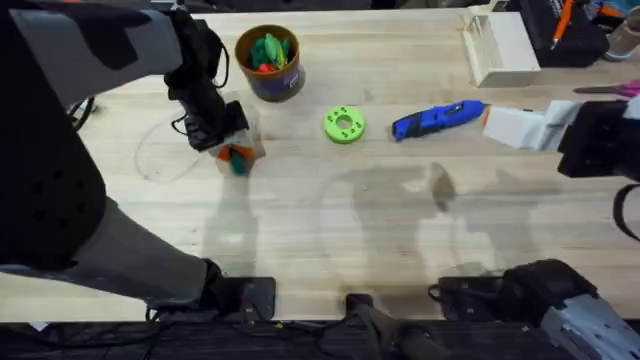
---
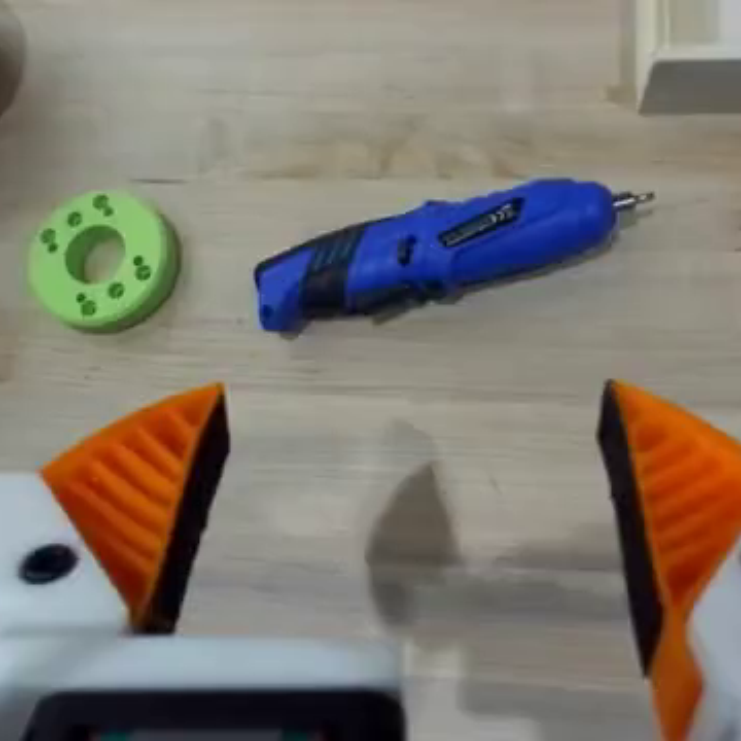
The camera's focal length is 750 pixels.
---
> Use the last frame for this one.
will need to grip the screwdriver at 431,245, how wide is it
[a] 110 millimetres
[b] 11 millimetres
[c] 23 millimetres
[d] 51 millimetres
[d] 51 millimetres
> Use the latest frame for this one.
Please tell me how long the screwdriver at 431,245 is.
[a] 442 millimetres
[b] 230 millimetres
[b] 230 millimetres
